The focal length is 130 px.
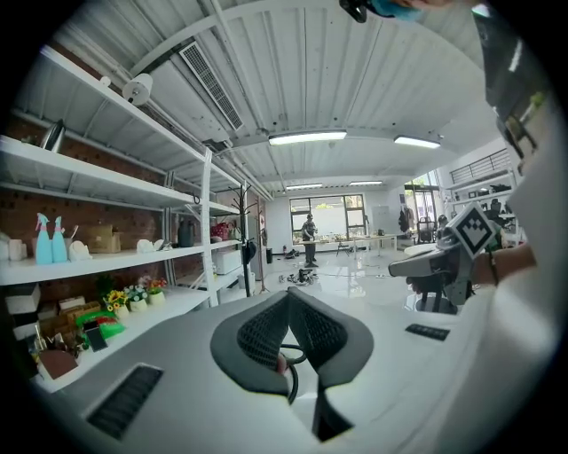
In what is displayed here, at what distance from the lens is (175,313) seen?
0.65 metres

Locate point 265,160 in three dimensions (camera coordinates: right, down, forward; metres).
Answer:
(-0.501, -1.640, 3.109)

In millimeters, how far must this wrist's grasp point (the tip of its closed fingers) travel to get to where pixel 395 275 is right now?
220

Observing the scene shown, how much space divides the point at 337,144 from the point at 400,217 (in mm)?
4709

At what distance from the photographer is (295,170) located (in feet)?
12.38

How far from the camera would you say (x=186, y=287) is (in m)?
1.08

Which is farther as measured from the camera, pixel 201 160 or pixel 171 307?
pixel 201 160

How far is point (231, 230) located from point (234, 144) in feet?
5.27

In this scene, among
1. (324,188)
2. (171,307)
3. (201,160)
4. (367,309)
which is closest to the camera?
(171,307)

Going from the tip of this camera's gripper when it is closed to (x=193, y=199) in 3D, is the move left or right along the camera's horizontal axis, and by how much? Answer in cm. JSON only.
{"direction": "left", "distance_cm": 76.0}

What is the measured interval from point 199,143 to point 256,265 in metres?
2.49

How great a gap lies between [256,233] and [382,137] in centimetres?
311.5

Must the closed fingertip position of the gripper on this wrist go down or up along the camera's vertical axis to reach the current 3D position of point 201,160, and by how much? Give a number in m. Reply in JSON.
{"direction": "up", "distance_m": 0.664}

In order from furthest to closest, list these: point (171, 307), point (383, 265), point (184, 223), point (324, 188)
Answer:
point (324, 188)
point (383, 265)
point (184, 223)
point (171, 307)

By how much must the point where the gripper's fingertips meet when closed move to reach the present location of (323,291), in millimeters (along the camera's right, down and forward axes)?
(652, 1089, 2048)

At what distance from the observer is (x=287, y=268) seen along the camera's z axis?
3728 mm

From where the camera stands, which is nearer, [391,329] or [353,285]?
[391,329]

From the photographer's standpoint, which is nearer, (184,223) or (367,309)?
(184,223)

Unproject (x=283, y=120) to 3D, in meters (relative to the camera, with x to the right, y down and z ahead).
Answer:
(-0.037, -1.707, 1.802)

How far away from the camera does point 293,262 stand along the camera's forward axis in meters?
4.29

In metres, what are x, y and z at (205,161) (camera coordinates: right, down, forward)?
(-0.771, -0.621, 1.092)

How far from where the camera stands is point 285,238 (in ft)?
16.80

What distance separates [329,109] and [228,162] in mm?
1957

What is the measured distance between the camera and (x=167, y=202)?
89.9 cm

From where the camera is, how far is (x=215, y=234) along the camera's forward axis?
1.59 metres

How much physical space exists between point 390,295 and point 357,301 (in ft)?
1.81

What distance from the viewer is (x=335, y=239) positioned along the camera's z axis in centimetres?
497.4
